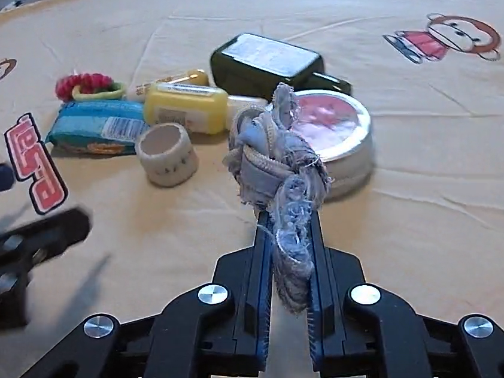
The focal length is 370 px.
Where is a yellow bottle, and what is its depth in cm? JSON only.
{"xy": [206, 109], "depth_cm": 23.2}
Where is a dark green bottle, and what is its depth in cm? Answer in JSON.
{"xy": [252, 63], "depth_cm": 25.7}
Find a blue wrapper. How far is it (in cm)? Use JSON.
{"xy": [106, 128], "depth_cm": 24.2}
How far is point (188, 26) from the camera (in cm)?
38.8
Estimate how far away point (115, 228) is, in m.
0.195
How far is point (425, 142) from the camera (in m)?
0.222
